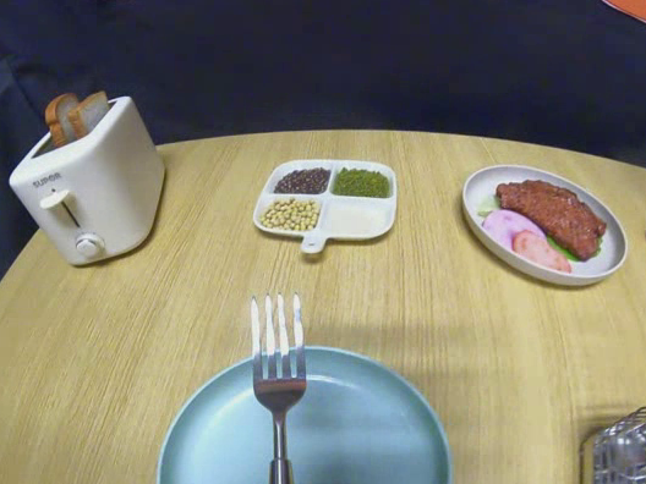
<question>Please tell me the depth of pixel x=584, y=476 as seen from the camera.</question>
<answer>Pixel x=584, y=476 sits about 196 mm away.</answer>
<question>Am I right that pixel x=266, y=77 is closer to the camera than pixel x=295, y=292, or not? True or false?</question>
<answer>False.</answer>
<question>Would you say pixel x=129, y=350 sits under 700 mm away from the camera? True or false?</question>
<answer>True.</answer>
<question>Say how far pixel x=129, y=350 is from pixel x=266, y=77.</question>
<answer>Around 593 mm, point to point.</answer>
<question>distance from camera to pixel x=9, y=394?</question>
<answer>Roughly 284 mm from the viewpoint.</answer>
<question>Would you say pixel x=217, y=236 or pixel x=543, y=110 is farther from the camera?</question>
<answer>pixel x=543, y=110</answer>
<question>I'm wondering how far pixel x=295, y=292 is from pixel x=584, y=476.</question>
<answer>Just about 310 mm.</answer>
